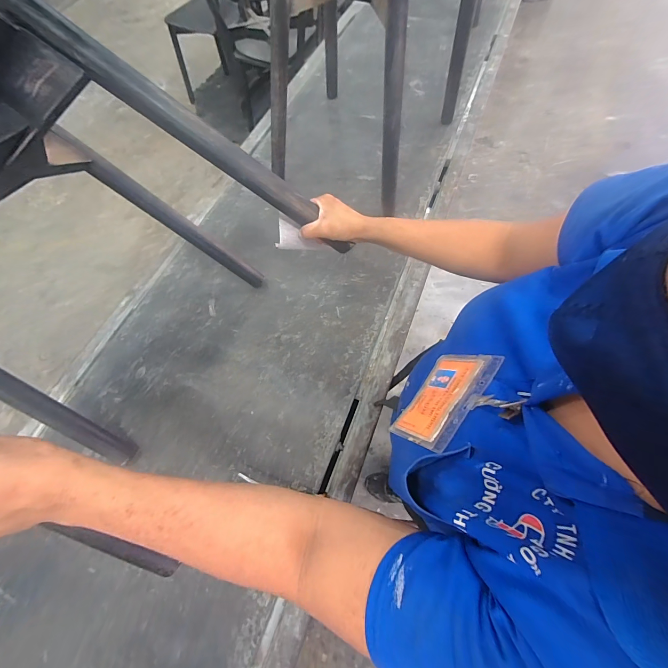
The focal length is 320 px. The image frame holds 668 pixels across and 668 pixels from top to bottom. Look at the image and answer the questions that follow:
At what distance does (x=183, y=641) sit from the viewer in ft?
1.704

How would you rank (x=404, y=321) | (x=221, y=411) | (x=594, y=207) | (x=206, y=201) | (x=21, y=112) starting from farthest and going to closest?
(x=206, y=201), (x=404, y=321), (x=221, y=411), (x=21, y=112), (x=594, y=207)

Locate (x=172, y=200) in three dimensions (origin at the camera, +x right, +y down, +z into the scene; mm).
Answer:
(-1030, -847, 2019)

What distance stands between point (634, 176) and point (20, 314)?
2.427 metres

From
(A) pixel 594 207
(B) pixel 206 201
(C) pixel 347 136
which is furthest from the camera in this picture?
(C) pixel 347 136

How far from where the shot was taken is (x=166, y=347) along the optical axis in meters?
0.761

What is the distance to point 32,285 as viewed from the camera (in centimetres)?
173.0

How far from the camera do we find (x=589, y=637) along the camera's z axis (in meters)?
0.137

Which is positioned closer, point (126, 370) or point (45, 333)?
point (126, 370)

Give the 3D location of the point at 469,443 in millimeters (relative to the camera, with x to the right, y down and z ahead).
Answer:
(104, 84, 244)

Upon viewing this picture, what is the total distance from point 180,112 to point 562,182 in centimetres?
230.0

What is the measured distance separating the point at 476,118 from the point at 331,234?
0.971 m

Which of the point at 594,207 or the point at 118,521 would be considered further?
the point at 594,207

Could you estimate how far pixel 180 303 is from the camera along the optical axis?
81.5cm

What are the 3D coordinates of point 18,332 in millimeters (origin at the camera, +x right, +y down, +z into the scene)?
(-1672, -10, 1681)

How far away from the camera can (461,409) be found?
0.263 meters

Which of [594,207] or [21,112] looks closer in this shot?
[594,207]

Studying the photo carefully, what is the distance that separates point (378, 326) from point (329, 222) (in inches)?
13.42

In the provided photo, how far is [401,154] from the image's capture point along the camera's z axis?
3.382ft

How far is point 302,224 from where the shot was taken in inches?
19.37

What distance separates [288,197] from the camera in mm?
466

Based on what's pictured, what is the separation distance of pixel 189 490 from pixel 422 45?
169.5cm

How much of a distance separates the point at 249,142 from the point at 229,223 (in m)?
0.376
